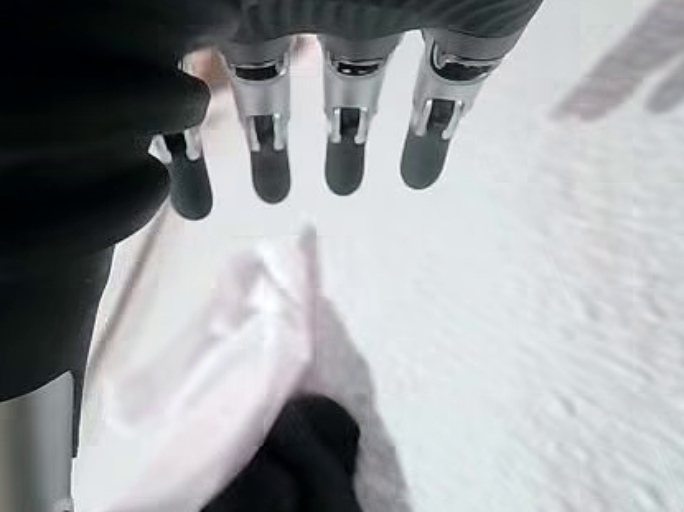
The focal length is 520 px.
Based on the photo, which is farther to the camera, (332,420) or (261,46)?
(332,420)

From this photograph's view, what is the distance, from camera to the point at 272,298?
1.407ft

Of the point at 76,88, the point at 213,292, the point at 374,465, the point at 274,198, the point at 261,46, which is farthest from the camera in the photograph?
the point at 213,292

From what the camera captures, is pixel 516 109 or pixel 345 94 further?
pixel 516 109

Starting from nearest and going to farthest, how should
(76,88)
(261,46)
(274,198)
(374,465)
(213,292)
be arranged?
1. (76,88)
2. (261,46)
3. (274,198)
4. (374,465)
5. (213,292)

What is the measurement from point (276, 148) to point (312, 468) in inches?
6.63

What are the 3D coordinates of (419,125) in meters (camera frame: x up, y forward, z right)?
(0.038, 0.159, 0.022)

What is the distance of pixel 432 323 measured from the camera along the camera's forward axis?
0.286m

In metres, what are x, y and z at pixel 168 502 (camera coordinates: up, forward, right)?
(-0.123, 0.247, -0.086)

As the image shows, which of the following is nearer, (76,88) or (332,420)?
(76,88)

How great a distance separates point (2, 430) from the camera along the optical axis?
0.062 meters

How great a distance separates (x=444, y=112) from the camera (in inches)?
5.92

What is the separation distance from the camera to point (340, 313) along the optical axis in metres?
0.351

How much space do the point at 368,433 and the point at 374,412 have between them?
0.040 ft

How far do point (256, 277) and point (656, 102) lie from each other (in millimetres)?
313

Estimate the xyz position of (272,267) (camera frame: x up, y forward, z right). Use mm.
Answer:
(-9, 450, -60)

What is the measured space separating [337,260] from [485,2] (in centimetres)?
29.4

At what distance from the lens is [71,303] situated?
0.063 m

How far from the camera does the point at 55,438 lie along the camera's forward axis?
0.231ft

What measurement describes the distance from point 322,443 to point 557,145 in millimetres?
196

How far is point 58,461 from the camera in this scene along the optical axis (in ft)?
0.238

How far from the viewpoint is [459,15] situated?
9.4 cm

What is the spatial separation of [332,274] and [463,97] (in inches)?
9.57
